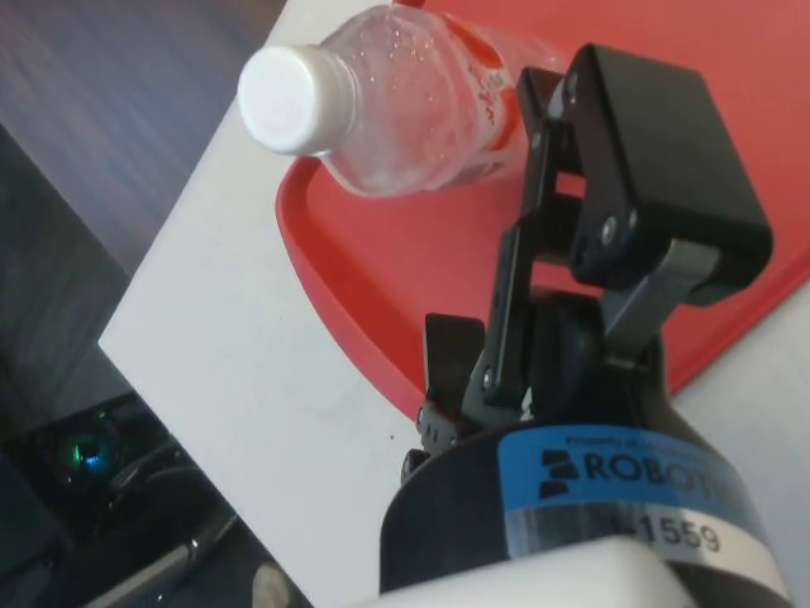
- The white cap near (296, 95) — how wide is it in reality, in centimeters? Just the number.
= 3.5
